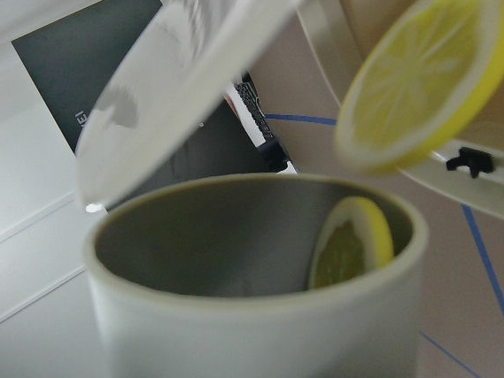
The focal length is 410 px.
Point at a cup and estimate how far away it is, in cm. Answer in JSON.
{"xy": [198, 265], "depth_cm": 14.2}
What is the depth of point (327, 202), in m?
0.134
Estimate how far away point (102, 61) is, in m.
0.848
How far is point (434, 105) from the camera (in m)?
0.161
